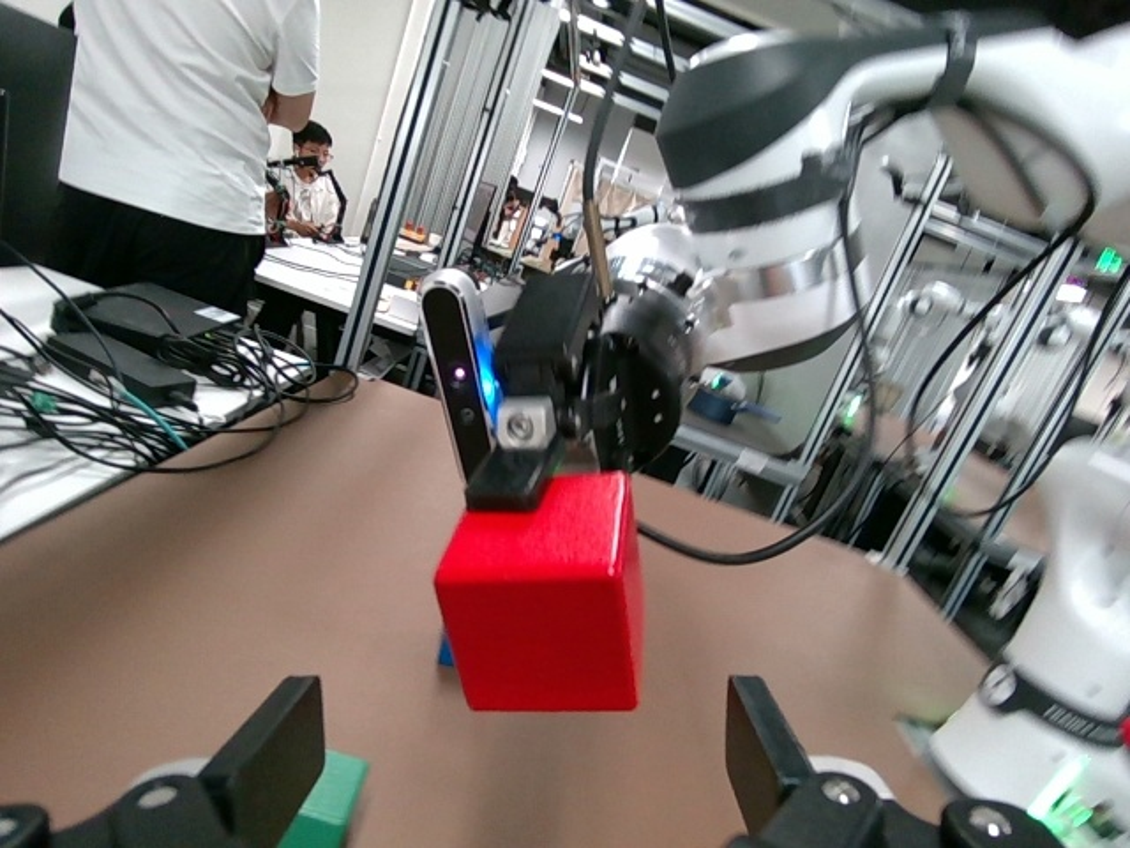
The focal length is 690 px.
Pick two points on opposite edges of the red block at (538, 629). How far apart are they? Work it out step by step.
Real size ≈ 8.6 cm
Opposite edges: (536, 511), (541, 708)
Size in the image = √((541 − 536)² + (708 − 511)²) = 197 px
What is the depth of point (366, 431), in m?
1.12
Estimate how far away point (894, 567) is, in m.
1.50
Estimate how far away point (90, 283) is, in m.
1.36
